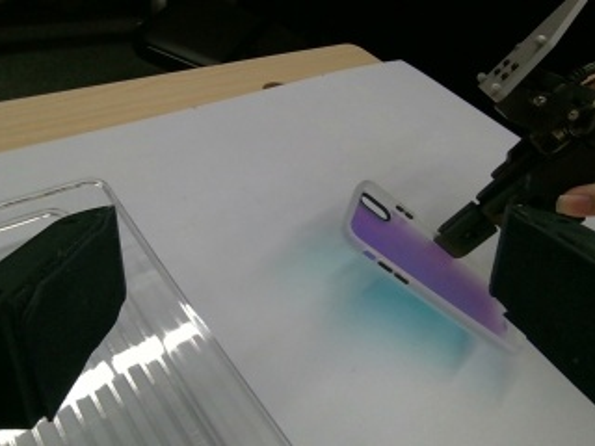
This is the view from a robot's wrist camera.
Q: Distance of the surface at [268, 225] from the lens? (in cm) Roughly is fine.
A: Maybe 34 cm.
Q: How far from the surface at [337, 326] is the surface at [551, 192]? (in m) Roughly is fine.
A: Straight line: 0.16 m.
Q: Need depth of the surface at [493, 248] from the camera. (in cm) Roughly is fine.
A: Roughly 40 cm from the viewpoint.
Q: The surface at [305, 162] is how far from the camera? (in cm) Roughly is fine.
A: Maybe 41 cm.
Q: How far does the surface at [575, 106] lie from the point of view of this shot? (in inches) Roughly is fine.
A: Roughly 9 in.
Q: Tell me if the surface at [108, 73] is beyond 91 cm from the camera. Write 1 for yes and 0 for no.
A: 1
